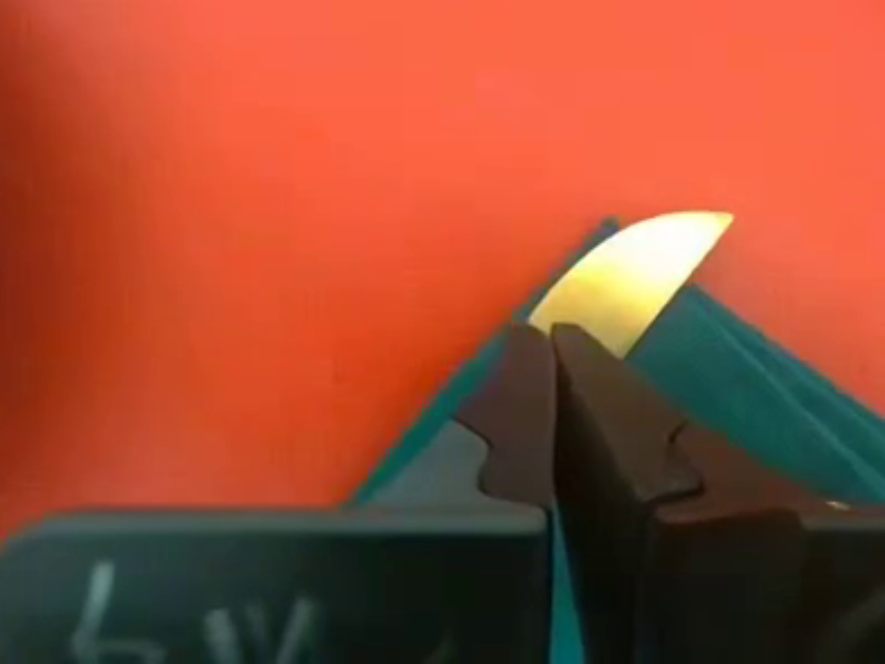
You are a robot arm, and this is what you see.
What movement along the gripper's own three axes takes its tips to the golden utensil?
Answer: Right 0.015 meters; up 0.013 meters; forward 0.013 meters
